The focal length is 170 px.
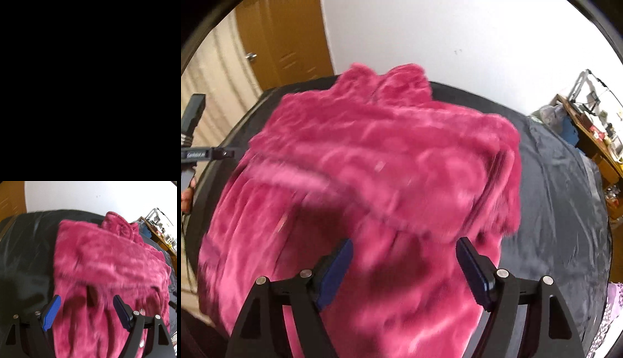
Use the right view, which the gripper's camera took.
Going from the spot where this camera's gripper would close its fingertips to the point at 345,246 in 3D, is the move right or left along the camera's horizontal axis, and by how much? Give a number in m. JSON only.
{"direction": "left", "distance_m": 0.037}

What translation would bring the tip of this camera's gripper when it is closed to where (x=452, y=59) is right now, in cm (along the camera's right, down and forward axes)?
(37.6, -105.0, 83.0)

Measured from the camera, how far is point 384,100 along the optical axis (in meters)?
0.242

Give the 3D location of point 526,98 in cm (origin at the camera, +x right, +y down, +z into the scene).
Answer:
(102.3, -78.3, 95.8)

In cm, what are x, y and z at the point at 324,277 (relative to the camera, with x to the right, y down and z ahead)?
(-3.8, 4.2, 6.9)

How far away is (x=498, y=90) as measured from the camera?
1.032 meters

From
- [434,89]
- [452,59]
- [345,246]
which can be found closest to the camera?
[345,246]

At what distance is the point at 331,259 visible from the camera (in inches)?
3.28

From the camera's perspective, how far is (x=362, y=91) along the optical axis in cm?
24.4

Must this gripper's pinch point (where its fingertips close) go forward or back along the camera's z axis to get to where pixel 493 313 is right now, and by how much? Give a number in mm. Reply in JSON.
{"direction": "back", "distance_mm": 81}

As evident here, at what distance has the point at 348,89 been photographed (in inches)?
9.57

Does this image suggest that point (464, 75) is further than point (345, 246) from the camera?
Yes

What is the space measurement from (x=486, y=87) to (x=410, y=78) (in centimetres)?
121.3

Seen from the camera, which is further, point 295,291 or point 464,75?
point 464,75

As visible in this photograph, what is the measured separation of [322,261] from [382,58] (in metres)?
1.552

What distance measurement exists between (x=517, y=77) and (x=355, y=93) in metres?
1.358

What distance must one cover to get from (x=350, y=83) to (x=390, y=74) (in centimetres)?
7.5

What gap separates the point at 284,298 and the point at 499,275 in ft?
0.350

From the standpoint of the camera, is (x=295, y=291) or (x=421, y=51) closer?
(x=295, y=291)

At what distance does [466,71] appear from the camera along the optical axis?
1.010 m

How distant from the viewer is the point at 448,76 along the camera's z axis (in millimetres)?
1093

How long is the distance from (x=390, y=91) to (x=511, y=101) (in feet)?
4.490

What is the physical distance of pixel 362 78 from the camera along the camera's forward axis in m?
0.246

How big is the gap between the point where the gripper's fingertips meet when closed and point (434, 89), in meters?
0.339

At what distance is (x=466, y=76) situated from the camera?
3.428 feet

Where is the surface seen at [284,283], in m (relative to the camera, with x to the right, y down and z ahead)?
(-0.060, 0.046, 0.061)

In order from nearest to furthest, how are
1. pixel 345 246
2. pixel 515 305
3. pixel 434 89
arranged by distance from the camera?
pixel 515 305 < pixel 345 246 < pixel 434 89
